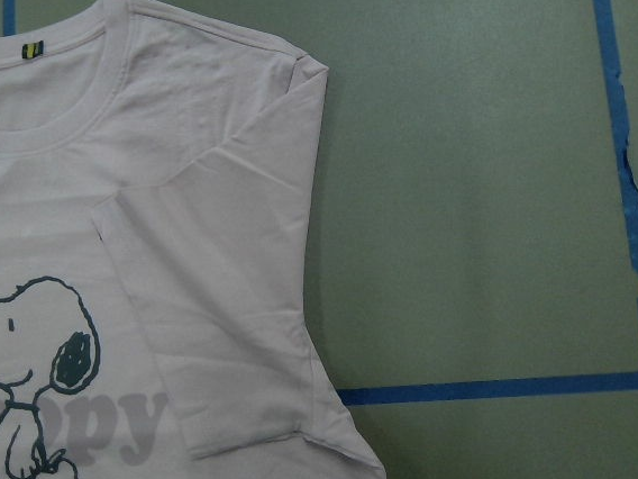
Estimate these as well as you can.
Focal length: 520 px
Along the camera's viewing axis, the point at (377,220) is 32.2 centimeters out.
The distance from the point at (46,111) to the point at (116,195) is 8.2 centimeters.
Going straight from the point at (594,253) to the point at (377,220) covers 12.6 centimeters.
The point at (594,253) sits 30.3 centimeters from the camera.
